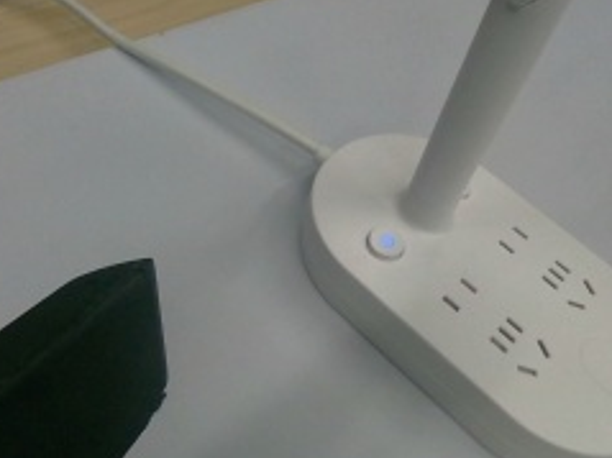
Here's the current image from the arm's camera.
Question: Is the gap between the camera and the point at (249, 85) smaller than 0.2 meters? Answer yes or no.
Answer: No

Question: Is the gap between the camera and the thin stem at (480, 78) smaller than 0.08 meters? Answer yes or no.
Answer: No

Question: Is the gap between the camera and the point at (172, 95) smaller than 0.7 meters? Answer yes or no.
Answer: Yes

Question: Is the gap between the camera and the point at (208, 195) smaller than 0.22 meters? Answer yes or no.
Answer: No

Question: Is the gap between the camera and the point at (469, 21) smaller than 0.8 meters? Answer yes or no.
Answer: Yes

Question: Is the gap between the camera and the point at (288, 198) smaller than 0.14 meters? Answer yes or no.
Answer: No

